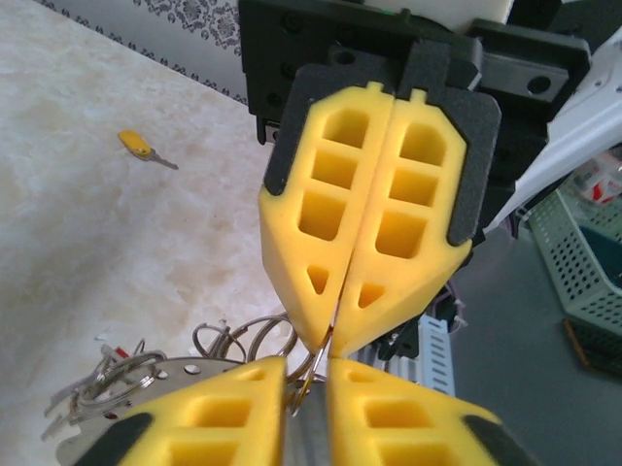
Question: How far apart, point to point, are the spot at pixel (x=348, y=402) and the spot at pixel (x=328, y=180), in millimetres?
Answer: Straight line: 52 millimetres.

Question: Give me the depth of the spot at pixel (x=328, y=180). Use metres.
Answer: Roughly 0.097 metres.

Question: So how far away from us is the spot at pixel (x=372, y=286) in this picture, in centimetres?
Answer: Roughly 8.7 centimetres from the viewpoint.

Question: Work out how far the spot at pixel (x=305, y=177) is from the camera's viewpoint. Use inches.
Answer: 3.6 inches.

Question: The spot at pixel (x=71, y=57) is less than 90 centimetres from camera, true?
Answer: yep

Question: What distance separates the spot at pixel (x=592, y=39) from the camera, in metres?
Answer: 0.181 metres, roughly.

